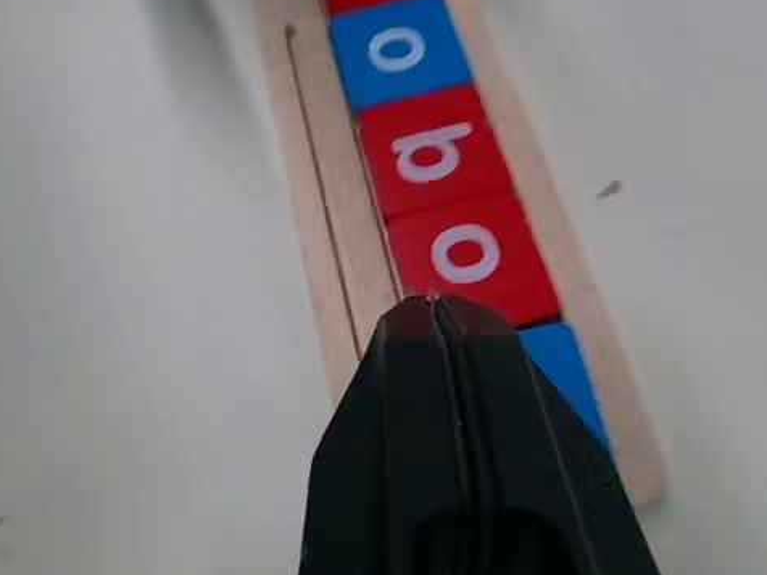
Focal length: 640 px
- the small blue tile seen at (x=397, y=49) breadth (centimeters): 3.1
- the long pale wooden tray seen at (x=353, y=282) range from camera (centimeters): 14.5
